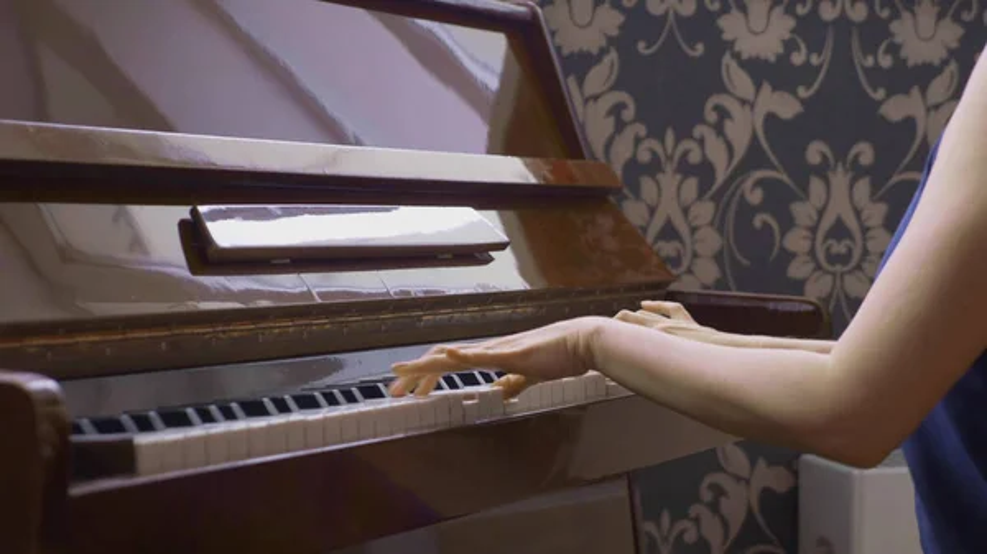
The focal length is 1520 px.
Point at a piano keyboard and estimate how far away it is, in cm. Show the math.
Location: (324, 416)
Endpoints: (73, 431), (620, 387)
Size in pixels = sqrt((620 - 73)^2 + (431 - 387)^2) = 549 px
True size ≈ 55.0 cm
Depth = focal length * true size / size in pixels = 1520 * 55.0 / 549 = 152.3 cm
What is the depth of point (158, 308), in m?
1.643
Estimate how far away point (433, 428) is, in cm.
158.7
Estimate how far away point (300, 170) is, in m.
1.885
